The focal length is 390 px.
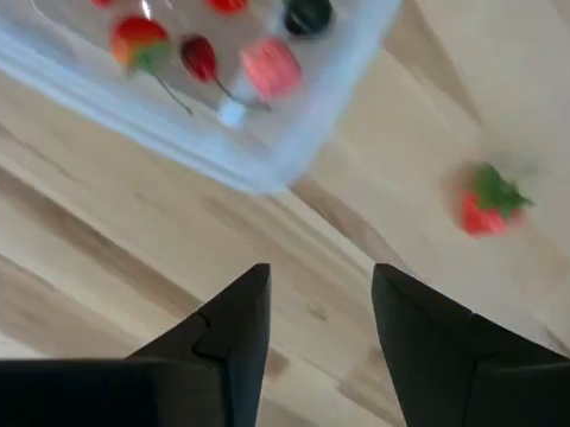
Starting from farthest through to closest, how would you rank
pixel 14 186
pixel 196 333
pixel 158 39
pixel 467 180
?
pixel 467 180
pixel 14 186
pixel 158 39
pixel 196 333

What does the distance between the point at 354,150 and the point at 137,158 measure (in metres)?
0.123

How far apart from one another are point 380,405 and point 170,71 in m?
0.263

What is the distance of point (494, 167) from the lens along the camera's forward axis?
237 millimetres

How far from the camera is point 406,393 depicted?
0.082 metres

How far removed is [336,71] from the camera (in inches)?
8.36

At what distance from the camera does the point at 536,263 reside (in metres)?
0.260

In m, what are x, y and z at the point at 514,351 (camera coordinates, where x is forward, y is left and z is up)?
(0.059, -0.036, -0.022)

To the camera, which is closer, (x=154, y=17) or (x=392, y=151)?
(x=154, y=17)

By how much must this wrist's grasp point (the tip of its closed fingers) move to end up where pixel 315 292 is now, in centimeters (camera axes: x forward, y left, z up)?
(13.8, -0.7, -3.1)

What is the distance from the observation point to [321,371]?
0.265 meters

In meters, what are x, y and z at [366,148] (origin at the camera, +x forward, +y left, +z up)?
(0.226, -0.048, 0.038)

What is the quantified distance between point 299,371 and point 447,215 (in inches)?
5.67

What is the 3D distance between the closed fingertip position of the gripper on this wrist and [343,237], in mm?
133

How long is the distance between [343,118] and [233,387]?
0.182 m

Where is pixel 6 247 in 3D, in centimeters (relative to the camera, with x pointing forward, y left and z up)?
(22.1, 15.8, -1.9)

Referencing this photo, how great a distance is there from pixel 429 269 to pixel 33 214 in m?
0.242

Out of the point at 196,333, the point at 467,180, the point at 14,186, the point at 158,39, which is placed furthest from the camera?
the point at 467,180

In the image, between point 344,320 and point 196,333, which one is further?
point 344,320

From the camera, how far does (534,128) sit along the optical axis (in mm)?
233

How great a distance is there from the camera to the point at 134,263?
231 mm

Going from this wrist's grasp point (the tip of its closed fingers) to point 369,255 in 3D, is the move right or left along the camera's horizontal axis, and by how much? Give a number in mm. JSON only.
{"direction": "right", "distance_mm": 42}

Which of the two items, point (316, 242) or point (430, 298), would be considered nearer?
point (430, 298)

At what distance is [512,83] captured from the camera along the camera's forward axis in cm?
22.4

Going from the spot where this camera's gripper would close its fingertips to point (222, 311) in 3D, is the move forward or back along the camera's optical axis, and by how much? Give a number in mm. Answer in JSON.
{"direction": "back", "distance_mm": 35}

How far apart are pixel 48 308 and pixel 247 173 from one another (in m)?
0.147

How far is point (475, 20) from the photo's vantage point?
21.3cm
